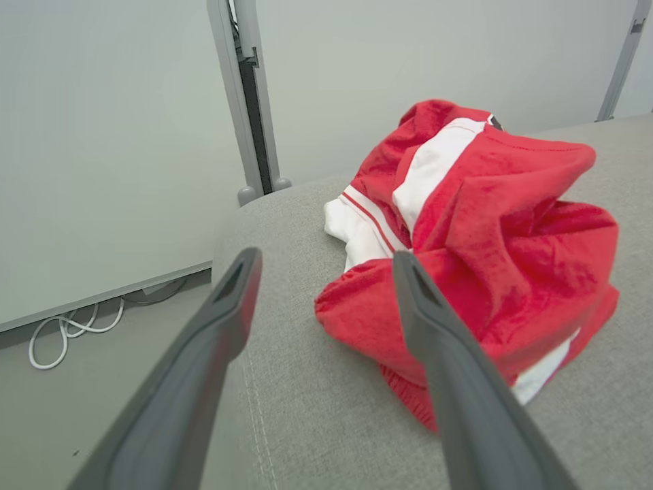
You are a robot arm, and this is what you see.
Camera-to-pixel (102, 334) range in inches? Answer in a sentence. That's 28.5 in.
Could you estimate how far pixel (96, 153) is from the camera in inches? Answer in a sentence. It's 22.4 in away.
Tell me which of pixel (357, 227) and pixel (37, 238) is more distant from the lens. Answer in a sentence. That would be pixel (37, 238).
Which one's nearer, pixel (211, 131) or pixel (259, 386)? Answer in a sentence. The nearer one is pixel (259, 386).
What distance separates pixel (260, 376) from the camera in inches? Tell me briefly. Roughly 9.5 in.
Measure pixel (102, 334) to pixel (211, 131), straight line. Answer in inches. Tell me briefly. 19.9 in
Checking: how far is pixel (96, 153) from pixel (259, 386) in inches? Tell me briefly. Estimated: 21.7 in.
